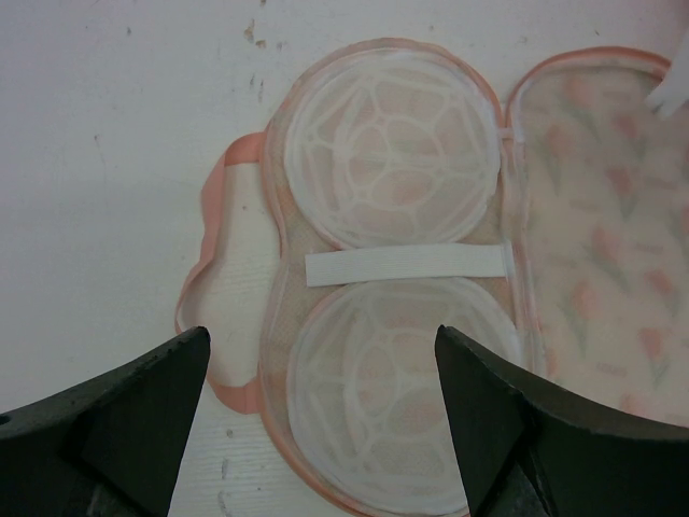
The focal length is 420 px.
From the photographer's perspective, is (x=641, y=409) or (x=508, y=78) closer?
(x=641, y=409)

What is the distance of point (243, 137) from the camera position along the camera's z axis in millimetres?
310

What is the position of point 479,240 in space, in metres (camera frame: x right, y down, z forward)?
(0.088, -0.015, 0.288)

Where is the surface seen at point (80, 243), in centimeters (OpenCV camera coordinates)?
(-19.1, -1.3, 29.3)

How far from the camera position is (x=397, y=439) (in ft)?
0.907

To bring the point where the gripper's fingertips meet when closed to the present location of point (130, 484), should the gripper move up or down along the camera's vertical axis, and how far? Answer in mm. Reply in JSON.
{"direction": "down", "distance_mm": 24}

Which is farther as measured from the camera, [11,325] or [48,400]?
[11,325]

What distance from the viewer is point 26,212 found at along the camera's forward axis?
0.295 metres

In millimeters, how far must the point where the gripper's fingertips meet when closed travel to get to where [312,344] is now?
142

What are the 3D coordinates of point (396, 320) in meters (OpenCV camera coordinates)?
(0.031, 0.040, 0.288)

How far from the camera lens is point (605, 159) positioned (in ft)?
1.034

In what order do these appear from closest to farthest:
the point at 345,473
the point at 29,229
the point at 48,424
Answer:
the point at 48,424, the point at 345,473, the point at 29,229

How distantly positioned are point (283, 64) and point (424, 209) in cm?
15.7

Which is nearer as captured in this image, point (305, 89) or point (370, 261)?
point (370, 261)

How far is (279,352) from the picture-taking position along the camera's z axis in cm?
28.4

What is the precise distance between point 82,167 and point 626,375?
41.4 cm

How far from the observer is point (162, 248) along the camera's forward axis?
294mm

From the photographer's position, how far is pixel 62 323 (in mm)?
283

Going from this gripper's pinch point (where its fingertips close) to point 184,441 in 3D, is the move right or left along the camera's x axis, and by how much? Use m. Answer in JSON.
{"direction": "left", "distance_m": 0.040}

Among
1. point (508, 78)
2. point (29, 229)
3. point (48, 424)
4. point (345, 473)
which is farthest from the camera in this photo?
point (508, 78)

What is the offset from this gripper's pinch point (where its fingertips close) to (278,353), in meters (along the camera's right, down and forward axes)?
(-0.041, 0.038, 0.136)

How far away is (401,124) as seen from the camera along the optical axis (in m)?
0.313

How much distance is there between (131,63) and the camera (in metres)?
0.318

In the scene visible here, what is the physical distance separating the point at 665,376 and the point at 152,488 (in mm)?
328

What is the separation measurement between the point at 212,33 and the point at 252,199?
140 mm

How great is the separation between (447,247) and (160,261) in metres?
0.199

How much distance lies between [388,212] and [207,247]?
130mm
